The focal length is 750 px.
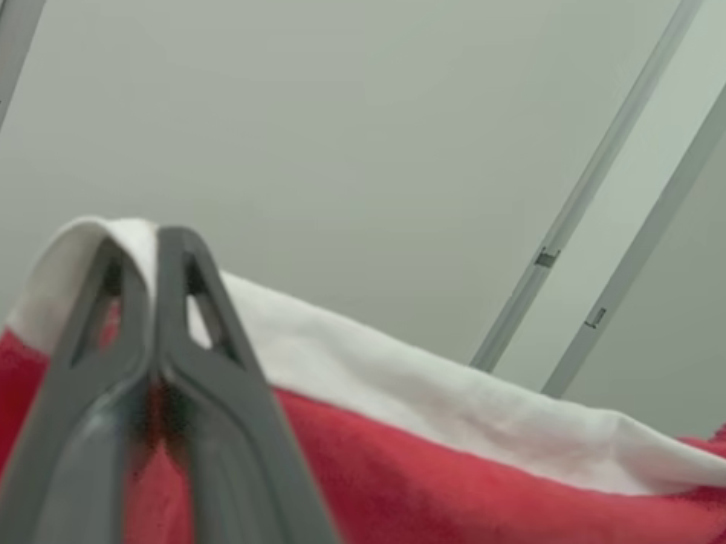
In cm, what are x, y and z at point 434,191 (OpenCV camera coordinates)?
(9.4, -11.0, 108.1)

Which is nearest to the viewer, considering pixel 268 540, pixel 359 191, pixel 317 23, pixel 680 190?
pixel 268 540

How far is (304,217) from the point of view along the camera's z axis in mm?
948

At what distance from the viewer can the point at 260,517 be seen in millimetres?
65

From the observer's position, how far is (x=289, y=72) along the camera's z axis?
809mm

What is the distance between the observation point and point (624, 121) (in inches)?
49.10

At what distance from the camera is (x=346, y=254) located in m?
1.03

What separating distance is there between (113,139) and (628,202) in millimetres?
844

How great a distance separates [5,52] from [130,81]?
131mm

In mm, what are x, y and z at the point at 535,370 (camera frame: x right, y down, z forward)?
(262, 150, 1347)

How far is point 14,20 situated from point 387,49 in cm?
44.7

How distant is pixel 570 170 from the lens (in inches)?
49.81

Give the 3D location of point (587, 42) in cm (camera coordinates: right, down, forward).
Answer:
(30.9, -32.2, 112.0)

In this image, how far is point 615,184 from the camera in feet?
4.19

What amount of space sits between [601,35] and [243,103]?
1.926 feet

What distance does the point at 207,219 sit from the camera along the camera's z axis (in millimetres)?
842

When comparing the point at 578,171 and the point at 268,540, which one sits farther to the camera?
the point at 578,171

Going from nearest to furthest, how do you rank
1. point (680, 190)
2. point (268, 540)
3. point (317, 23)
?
point (268, 540) < point (317, 23) < point (680, 190)

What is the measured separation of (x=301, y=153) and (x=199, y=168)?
13.8 centimetres

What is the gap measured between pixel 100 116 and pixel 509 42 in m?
0.57

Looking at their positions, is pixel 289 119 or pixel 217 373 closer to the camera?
pixel 217 373

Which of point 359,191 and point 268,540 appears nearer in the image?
point 268,540

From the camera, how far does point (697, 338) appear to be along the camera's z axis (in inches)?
47.53
